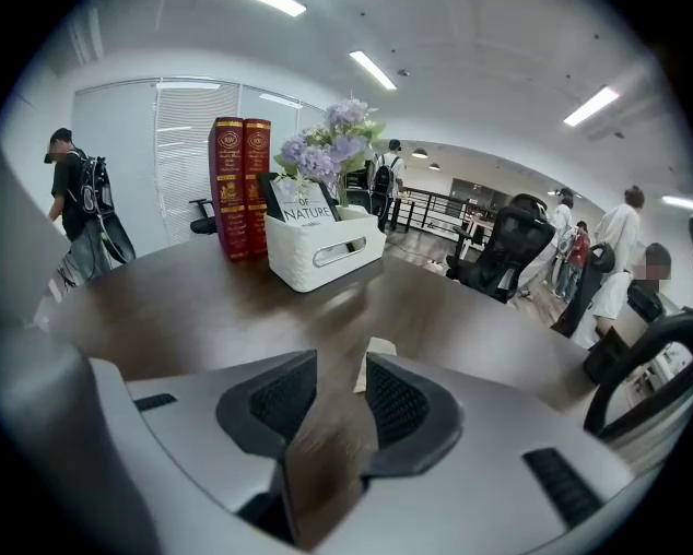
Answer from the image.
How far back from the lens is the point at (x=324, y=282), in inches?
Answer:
around 10.9 inches
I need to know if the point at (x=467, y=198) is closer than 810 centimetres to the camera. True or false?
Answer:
true
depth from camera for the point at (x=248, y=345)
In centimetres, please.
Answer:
around 16.2 centimetres
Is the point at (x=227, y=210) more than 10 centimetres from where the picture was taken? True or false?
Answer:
true
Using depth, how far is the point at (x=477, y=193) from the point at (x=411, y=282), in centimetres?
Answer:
around 465.7 centimetres
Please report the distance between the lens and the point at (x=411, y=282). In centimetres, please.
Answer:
around 32.2 centimetres
